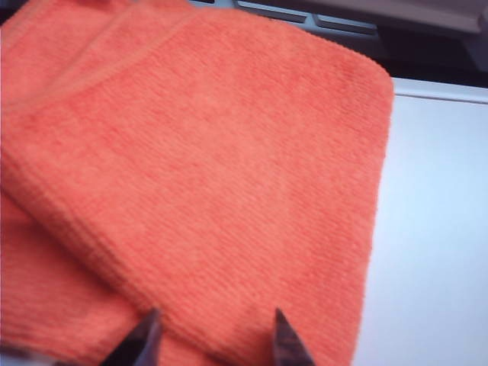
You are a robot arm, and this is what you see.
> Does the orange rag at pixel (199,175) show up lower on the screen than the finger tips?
no
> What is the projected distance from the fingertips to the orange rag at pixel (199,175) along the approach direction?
approximately 5.5 centimetres
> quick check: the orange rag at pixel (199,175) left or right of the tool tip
left
